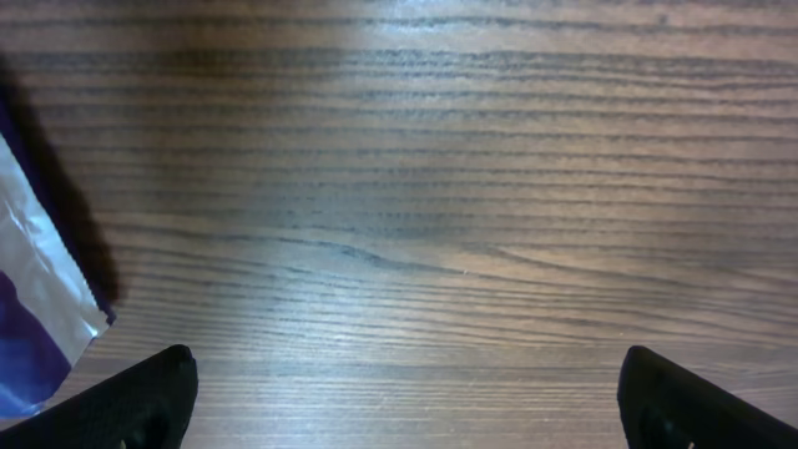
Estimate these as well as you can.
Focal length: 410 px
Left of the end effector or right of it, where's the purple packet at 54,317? Left.
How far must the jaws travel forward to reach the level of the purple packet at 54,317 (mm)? 30 millimeters.
